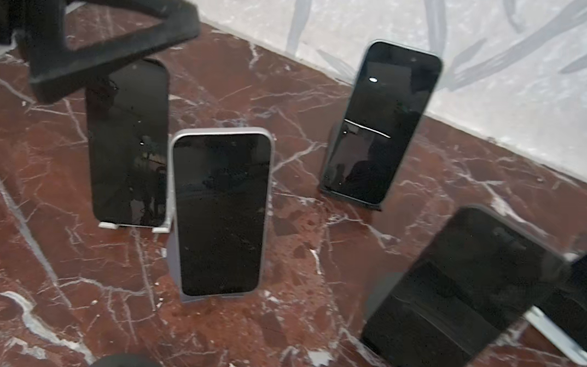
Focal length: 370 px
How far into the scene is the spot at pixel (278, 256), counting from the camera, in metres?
It's about 0.381 metres away.
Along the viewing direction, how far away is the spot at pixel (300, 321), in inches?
It's 13.6 inches away.
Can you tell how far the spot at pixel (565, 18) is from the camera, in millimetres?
Depth: 485 millimetres.
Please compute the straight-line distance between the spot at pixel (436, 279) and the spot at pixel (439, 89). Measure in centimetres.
36.1 centimetres or so.
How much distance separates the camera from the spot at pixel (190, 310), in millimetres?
I'd say 326 millimetres.
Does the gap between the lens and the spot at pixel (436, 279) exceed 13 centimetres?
Yes.
